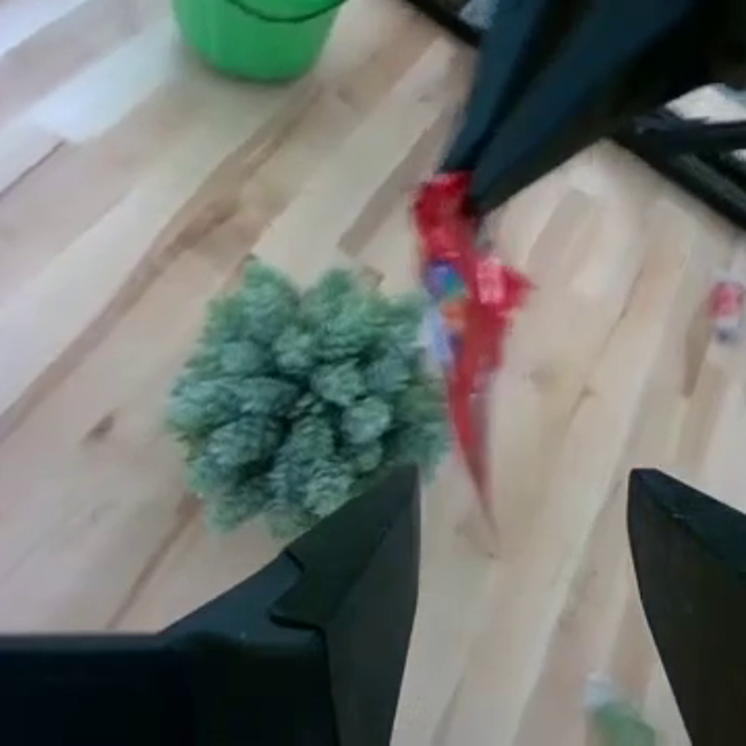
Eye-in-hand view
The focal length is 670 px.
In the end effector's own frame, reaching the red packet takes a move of 1cm to the left, 2cm up and 5cm forward.
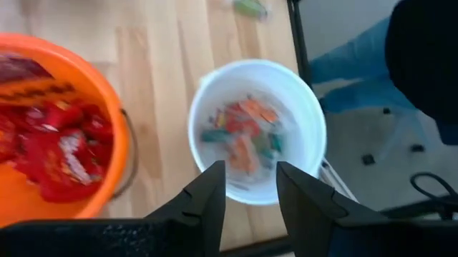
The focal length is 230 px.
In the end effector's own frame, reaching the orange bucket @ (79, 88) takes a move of 17cm to the left, 2cm up and 14cm forward.
